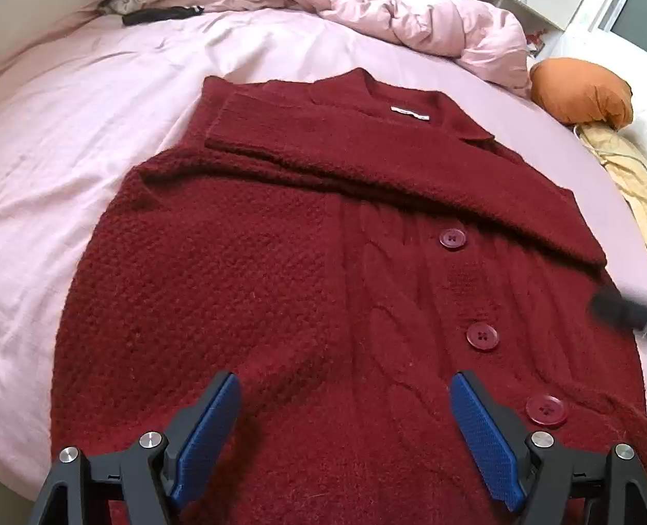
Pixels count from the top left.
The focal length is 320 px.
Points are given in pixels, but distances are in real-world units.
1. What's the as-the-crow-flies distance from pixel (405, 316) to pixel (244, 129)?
20.7 centimeters
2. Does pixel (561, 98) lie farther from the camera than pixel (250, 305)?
yes
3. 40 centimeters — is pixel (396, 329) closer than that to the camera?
yes
